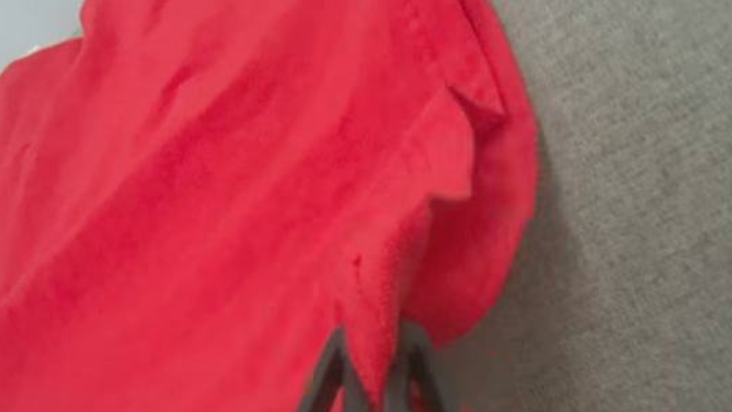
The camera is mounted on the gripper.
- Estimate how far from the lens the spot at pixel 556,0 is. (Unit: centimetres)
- 17.3 centimetres
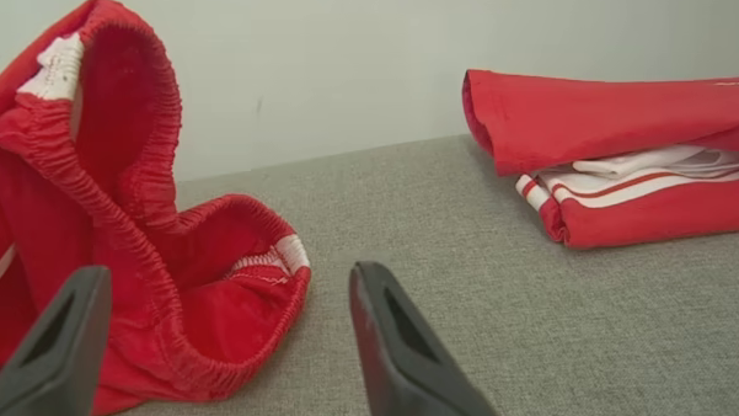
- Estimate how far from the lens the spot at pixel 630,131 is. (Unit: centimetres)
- 31.7 centimetres
